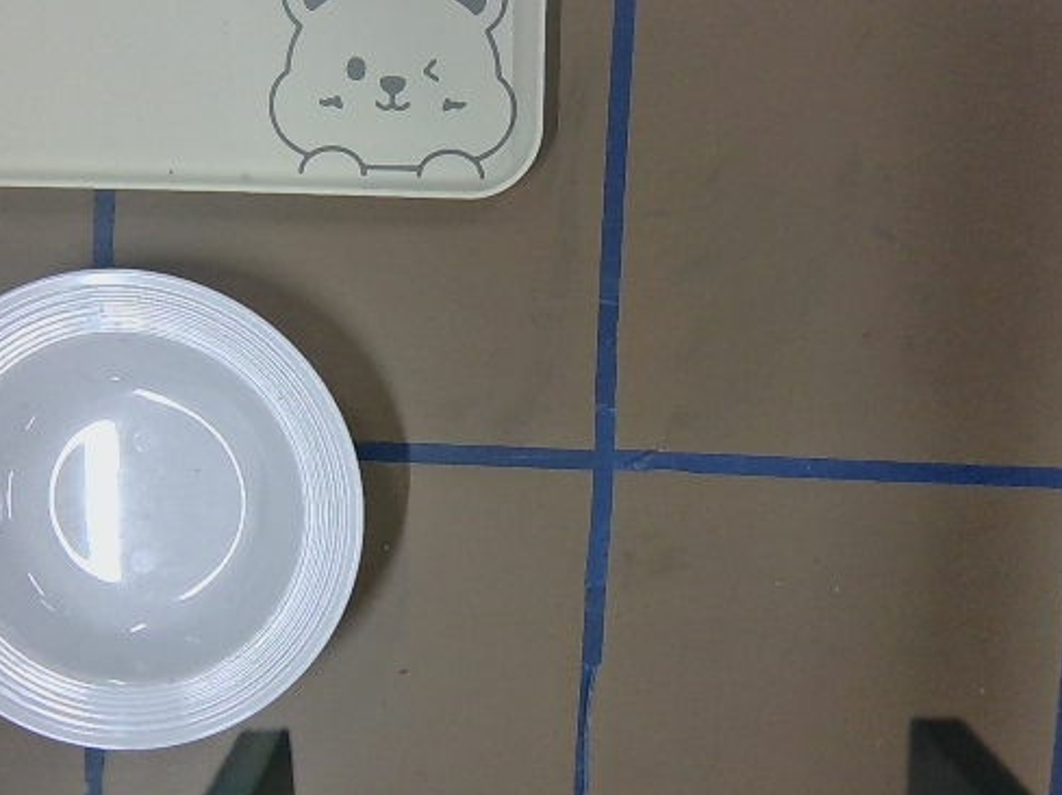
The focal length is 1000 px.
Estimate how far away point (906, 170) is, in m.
0.483
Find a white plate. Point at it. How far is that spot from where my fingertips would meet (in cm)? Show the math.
Where the fingertips would meet: at (595, 753), depth: about 16.0 cm
White plate: at (120, 513), depth: about 48.8 cm
Forward = object depth - fingertip depth = 48.8 - 16.0 = 32.8 cm
Right of the fingertips: about -20.9 cm
Down from the fingertips: about 0.7 cm
Distance = sqrt(forward^2 + right^2 + down^2) = sqrt(32.8^2 + (-20.9)^2 + 0.7^2) = 38.9 cm
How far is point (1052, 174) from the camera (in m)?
0.484
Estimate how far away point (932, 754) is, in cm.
13.8
